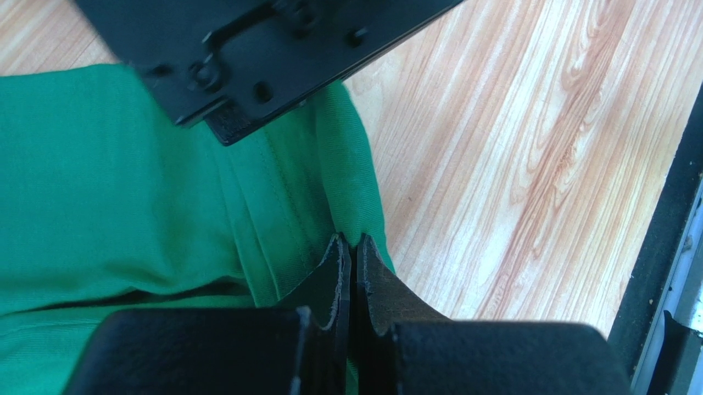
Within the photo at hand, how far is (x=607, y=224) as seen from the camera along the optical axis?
191mm

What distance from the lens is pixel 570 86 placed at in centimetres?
20.1

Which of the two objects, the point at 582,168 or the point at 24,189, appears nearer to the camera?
the point at 24,189

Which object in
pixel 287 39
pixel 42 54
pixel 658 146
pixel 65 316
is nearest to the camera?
pixel 287 39

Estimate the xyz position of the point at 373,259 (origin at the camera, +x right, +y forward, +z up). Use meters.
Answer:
(0.006, 0.115, -0.019)

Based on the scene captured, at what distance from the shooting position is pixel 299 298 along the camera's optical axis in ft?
0.274

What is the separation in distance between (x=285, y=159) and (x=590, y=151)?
166 mm

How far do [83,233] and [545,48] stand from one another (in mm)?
254

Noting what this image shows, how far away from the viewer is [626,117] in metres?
0.203

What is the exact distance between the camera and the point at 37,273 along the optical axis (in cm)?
14.8

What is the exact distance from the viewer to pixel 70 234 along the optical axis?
0.153 meters

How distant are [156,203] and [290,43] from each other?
12.6cm

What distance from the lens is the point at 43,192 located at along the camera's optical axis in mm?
154

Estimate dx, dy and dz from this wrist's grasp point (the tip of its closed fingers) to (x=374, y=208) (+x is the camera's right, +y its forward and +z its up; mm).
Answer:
(8, 1, 16)

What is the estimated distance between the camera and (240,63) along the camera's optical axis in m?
0.063

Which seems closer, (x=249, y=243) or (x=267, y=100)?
(x=267, y=100)

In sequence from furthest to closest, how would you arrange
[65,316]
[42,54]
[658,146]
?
[658,146] → [42,54] → [65,316]

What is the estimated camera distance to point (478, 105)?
192 mm

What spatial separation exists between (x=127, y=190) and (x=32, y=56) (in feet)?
0.264

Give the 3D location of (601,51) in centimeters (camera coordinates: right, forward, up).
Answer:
(14.4, 20.7, 8.8)

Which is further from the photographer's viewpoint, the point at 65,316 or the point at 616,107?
the point at 616,107

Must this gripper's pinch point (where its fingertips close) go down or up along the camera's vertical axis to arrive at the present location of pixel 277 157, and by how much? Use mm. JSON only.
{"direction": "up", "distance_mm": 39}

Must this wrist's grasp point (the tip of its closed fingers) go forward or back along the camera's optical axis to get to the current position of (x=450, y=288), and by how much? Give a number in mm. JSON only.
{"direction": "forward", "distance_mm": 26}

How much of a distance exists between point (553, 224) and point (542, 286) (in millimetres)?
33

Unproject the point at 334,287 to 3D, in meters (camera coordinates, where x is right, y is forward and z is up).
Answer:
(-0.006, 0.091, -0.022)

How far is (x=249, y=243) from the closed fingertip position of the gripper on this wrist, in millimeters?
47

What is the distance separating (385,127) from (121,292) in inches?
5.58
